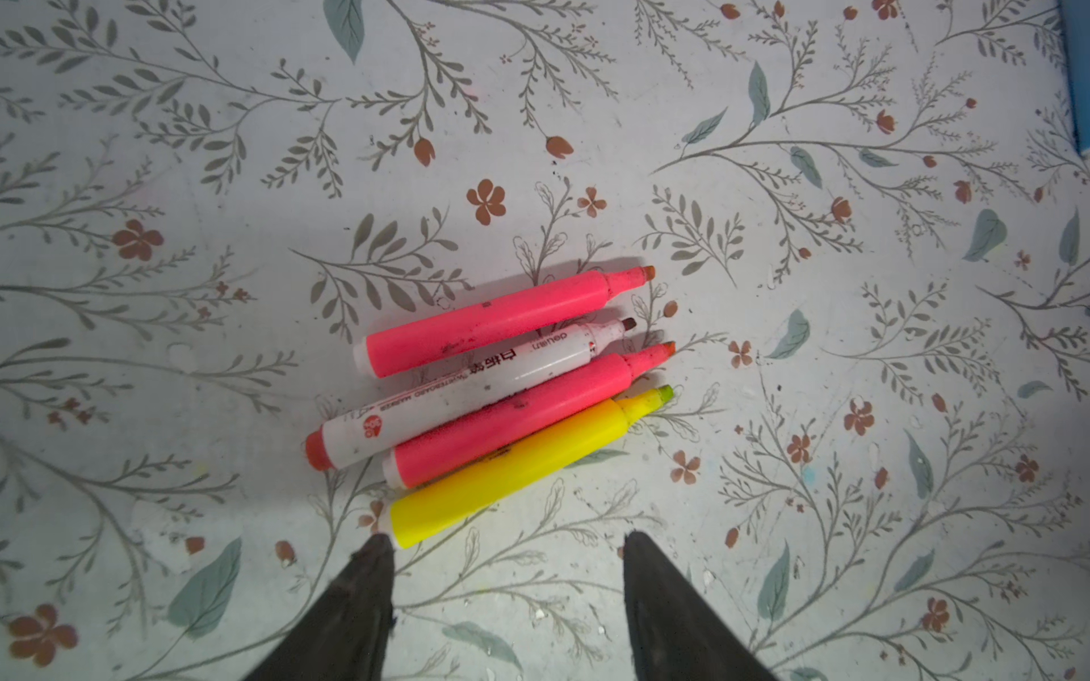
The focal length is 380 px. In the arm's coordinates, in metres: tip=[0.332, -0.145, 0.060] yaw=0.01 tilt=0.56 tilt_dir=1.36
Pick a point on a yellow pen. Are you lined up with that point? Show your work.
Yellow pen: at (508, 469)
Spot straight below the gripper: (492, 495)
Error right in the image: about 0.006 m
Error up in the image: about 0.008 m
Image right, in the arm's axes = (cos(yaw), sin(yaw)) = (cos(0.01), sin(0.01)) = (1.000, 0.010)
Image up, in the arm's axes = (-sin(yaw), cos(yaw)) = (-0.010, 1.000)
Move = error right * image right + error up * image up = 0.006 * (1.000, 0.010) + 0.008 * (-0.010, 1.000) = (0.006, 0.008) m
Target = tip + move = (0.332, -0.145) + (0.006, 0.008) = (0.338, -0.137) m
Length of the move = sqrt(0.006^2 + 0.008^2) = 0.010 m
Lined up (within 0.02 m)? 0.010 < 0.02, so yes
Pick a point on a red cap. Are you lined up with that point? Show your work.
Red cap: at (315, 448)
Spot straight below the gripper: (492, 495)
Error right in the image: about -0.060 m
Error up in the image: about 0.019 m
Image right, in the arm's axes = (cos(yaw), sin(yaw)) = (cos(0.01), sin(0.01)) = (1.000, 0.010)
Image up, in the arm's axes = (-sin(yaw), cos(yaw)) = (-0.010, 1.000)
Move = error right * image right + error up * image up = -0.060 * (1.000, 0.010) + 0.019 * (-0.010, 1.000) = (-0.060, 0.018) m
Target = tip + move = (0.332, -0.145) + (-0.060, 0.018) = (0.272, -0.127) m
Length of the move = sqrt((-0.060)^2 + 0.018^2) = 0.063 m
Lined up (within 0.02 m)? 0.063 >= 0.02, so no
